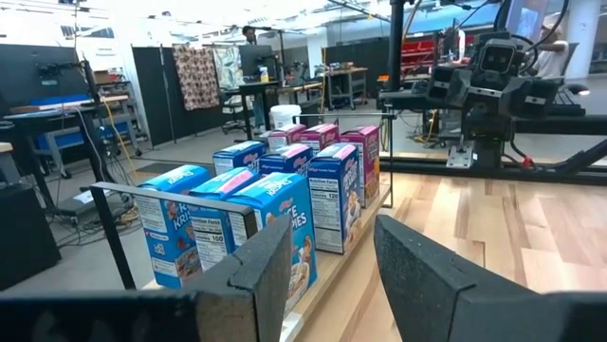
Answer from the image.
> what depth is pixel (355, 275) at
It's about 41.1 cm away.
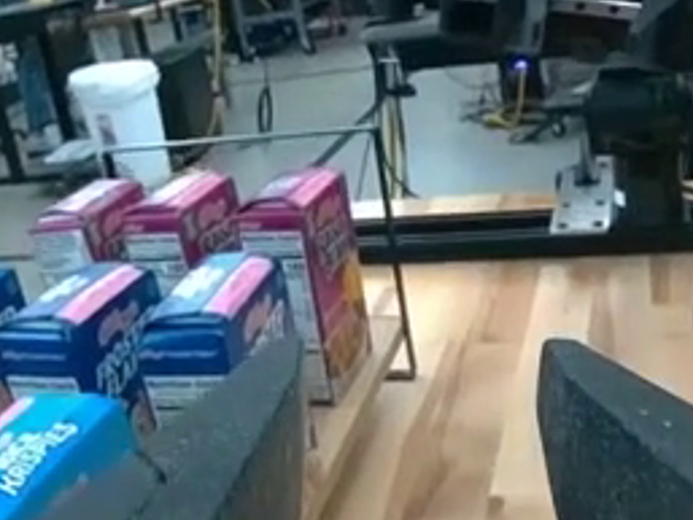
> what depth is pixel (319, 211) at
It's about 48.1 cm away.
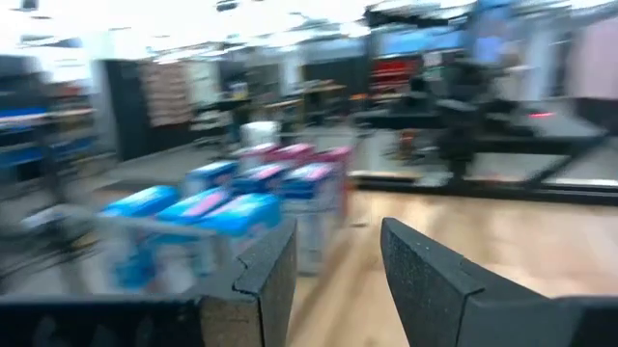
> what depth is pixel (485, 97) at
It's about 53.6 cm away.
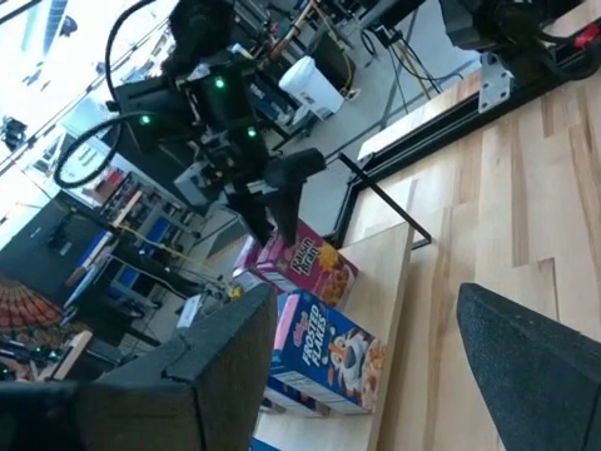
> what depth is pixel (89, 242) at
It's about 323.8 cm away.
